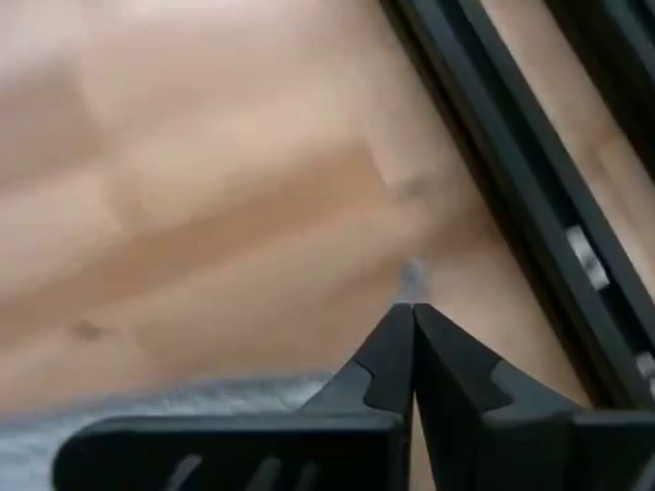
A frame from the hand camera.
* **point x=631, y=104 distance from lens:** 0.138 m
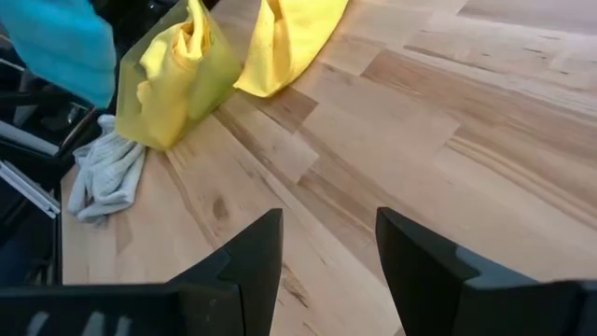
* **point x=294, y=124 distance from lens:** 0.326 m
